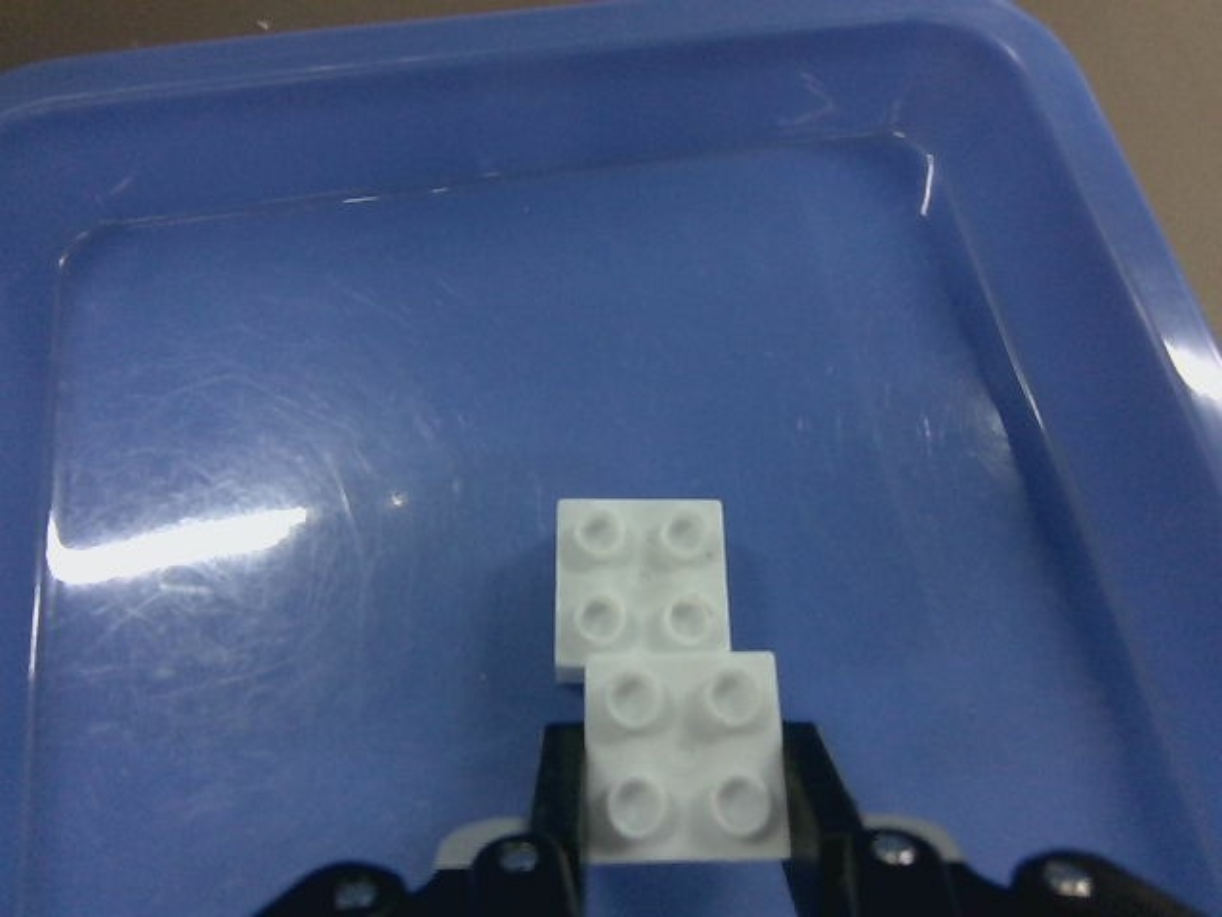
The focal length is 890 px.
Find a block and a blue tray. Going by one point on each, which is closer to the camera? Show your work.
Block: at (684, 774), depth ~ 14.3 cm
Blue tray: at (354, 297), depth ~ 21.1 cm
Depths: 14.3 < 21.1
Closer to the camera: block
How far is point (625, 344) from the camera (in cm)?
20.9
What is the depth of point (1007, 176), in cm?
20.9
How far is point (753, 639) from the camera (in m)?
0.183
